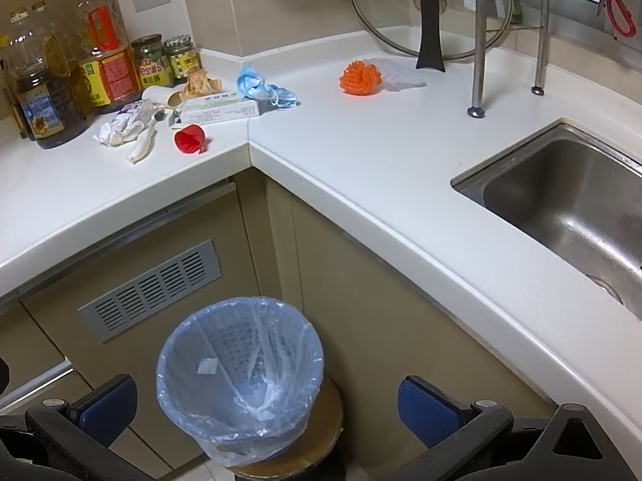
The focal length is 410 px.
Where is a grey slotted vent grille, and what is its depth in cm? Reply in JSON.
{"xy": [147, 294], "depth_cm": 59.9}
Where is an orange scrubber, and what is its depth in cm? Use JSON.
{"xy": [359, 80], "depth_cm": 57.8}
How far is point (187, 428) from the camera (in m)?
0.507
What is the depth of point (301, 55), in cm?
69.5
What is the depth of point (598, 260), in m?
0.510
